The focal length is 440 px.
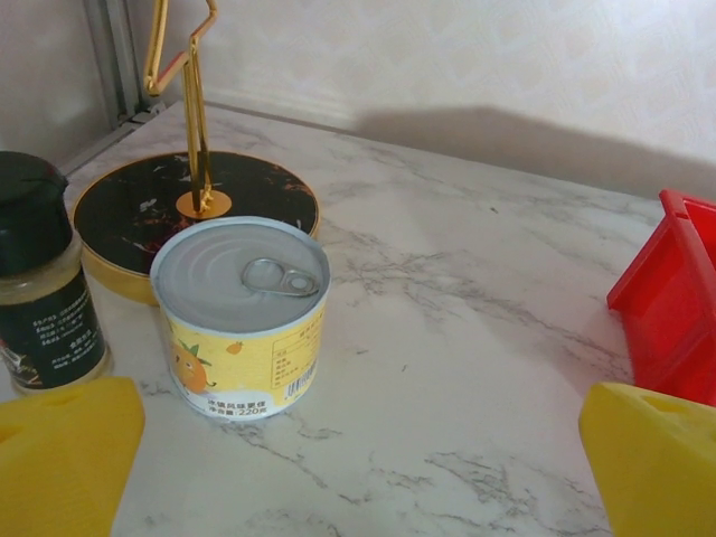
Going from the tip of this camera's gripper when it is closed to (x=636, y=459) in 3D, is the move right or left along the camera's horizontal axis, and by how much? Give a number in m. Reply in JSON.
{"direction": "right", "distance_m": 0.049}

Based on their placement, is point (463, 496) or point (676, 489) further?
point (463, 496)

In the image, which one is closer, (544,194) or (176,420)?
(176,420)

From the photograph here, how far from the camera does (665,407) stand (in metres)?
0.078

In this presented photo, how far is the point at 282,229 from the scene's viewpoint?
213mm

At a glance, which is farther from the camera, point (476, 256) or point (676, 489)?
point (476, 256)

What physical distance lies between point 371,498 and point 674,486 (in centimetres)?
13.9

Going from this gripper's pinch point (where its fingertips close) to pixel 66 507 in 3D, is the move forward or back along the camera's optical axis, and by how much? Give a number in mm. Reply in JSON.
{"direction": "back", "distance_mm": 21}

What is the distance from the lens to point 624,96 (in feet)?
1.346

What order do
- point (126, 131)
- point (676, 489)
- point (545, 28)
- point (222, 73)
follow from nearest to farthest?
1. point (676, 489)
2. point (545, 28)
3. point (126, 131)
4. point (222, 73)

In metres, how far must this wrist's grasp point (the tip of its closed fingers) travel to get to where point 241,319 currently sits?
0.086

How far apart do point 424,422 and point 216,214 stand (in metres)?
0.180

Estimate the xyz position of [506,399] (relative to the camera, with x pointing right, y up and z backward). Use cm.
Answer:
(7.9, -7.1, -23.2)

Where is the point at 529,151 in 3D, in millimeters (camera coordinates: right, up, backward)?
(181, 121, -457)

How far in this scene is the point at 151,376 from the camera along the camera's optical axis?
21.2 centimetres

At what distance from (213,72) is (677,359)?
471mm

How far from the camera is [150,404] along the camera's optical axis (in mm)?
201

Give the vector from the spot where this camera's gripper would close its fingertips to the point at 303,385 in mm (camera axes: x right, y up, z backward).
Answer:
(-26, -28, -116)

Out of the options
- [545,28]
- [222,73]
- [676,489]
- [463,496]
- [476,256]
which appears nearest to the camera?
[676,489]

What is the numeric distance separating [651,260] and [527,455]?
14.7 cm

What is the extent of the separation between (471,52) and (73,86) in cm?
37.8

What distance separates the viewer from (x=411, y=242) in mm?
327

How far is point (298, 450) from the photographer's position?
0.639 feet

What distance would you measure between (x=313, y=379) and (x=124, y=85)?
0.414m

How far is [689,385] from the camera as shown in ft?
0.649

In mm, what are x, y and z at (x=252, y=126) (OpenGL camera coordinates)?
(-105, 140, -438)

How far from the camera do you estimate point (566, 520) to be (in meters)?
0.188
